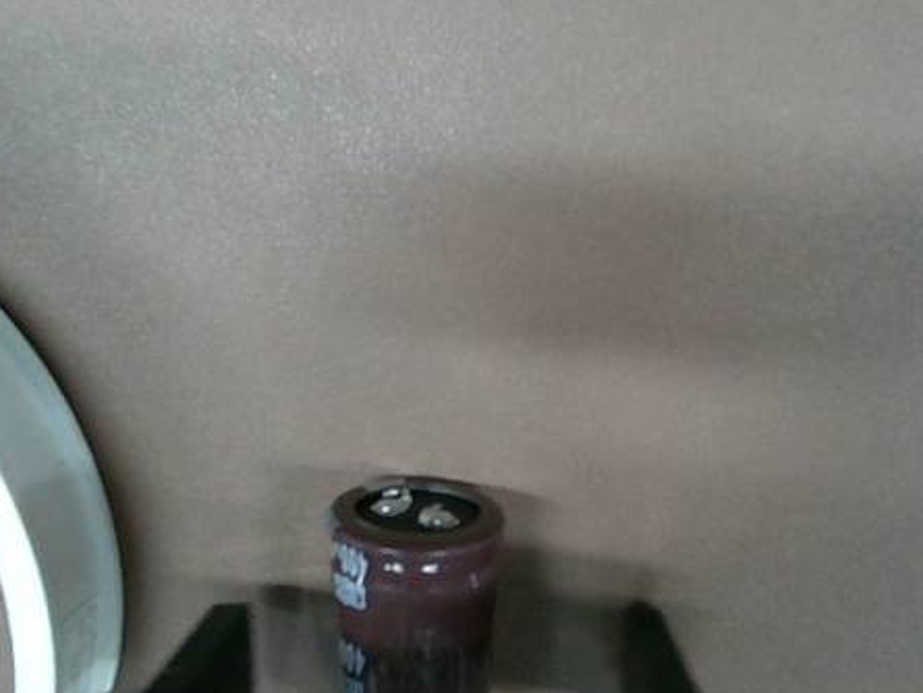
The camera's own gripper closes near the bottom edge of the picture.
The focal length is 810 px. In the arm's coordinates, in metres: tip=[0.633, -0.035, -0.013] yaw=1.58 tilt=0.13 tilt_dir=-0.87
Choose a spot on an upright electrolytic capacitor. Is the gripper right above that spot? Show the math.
Upright electrolytic capacitor: at (413, 654)
Going straight down, the gripper lands at: (435, 665)
Error right in the picture: about 0.003 m
Error up in the picture: about 0.022 m
Picture right, in the arm's axes = (cos(yaw), sin(yaw)) = (cos(1.58), sin(1.58)) = (-0.009, 1.000)
Picture up, in the arm's axes = (-sin(yaw), cos(yaw)) = (-1.000, -0.009)
Move = error right * picture right + error up * picture up = 0.003 * (-0.009, 1.000) + 0.022 * (-1.000, -0.009) = (-0.022, 0.003) m
New position = tip + move = (0.633, -0.035) + (-0.022, 0.003) = (0.611, -0.032) m
Distance to move = sqrt((-0.022)^2 + 0.003^2) = 0.022 m
Lined up (within 0.02 m)? 0.022 >= 0.02, so no
